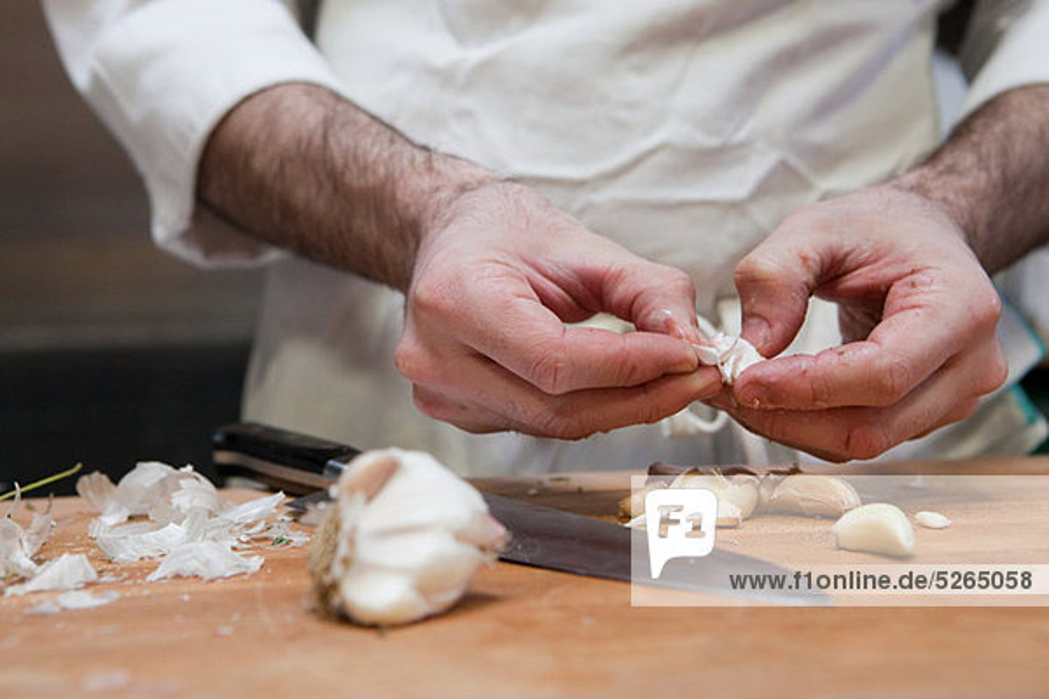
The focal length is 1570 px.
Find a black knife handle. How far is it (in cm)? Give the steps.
Location: (280, 446)
Edge pixels: (212, 436), (359, 453)
Size in the image = sqrt((359 - 212)^2 + (453 - 436)^2) = 148 px
True size: about 6.8 cm
Distance = focal length * true size / size in the image = 1570 * 6.8 / 148 = 72.1 cm
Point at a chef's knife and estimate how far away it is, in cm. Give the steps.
Location: (521, 523)
Edge pixels: (212, 439), (826, 602)
Size in the image = sqrt((826 - 212)^2 + (602 - 439)^2) = 635 px
True size: about 24.9 cm
Distance = focal length * true size / size in the image = 1570 * 24.9 / 635 = 61.6 cm
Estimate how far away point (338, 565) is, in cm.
54.0
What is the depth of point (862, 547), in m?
0.609
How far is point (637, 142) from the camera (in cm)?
81.5
